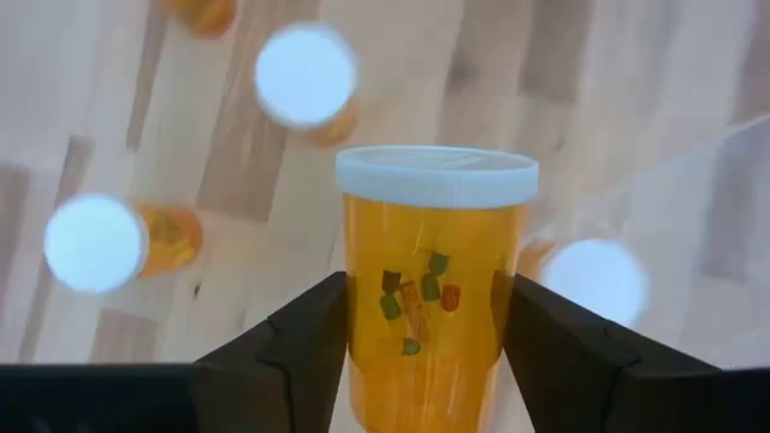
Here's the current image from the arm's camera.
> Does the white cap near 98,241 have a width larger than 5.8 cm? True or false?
False.
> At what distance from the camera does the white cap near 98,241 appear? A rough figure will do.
7 in.
